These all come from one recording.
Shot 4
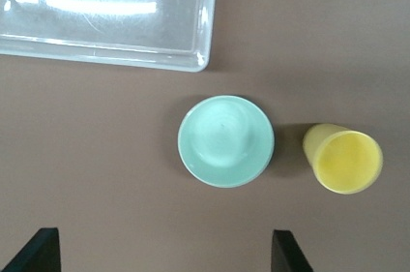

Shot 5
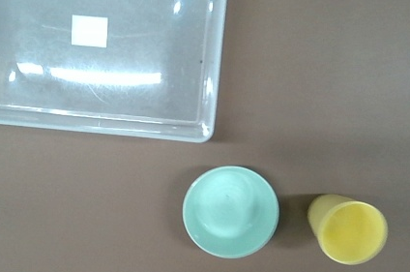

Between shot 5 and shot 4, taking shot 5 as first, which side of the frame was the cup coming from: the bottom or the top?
the bottom

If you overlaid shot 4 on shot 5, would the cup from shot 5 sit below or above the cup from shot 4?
below

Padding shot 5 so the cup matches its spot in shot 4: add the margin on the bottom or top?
bottom

